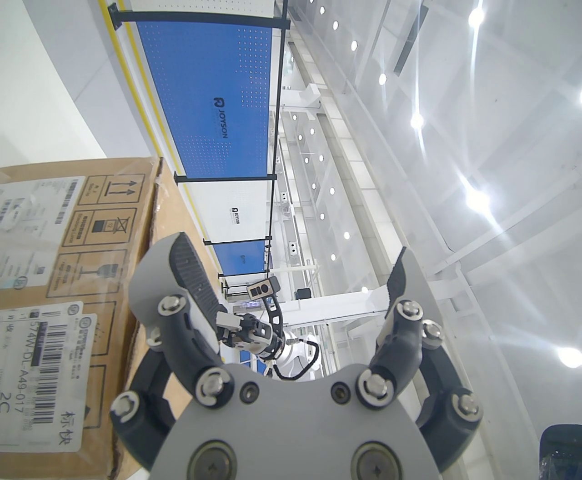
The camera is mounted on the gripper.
- closest between the surface at (492,145) and the surface at (276,84): the surface at (276,84)
- camera range to the surface at (375,7): 4.9 m
- distance from the surface at (370,261) to the surface at (375,7): 6.4 m
- depth of the surface at (370,261): 5.8 m
- the surface at (183,101) observed depth: 1.8 m
